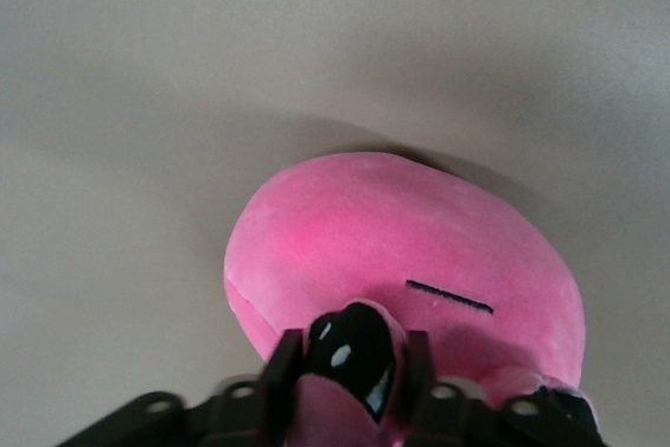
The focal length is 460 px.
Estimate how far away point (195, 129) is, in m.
0.280
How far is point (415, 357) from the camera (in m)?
0.140
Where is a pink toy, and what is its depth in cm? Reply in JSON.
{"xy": [363, 248], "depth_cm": 17.9}
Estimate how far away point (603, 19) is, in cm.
24.8
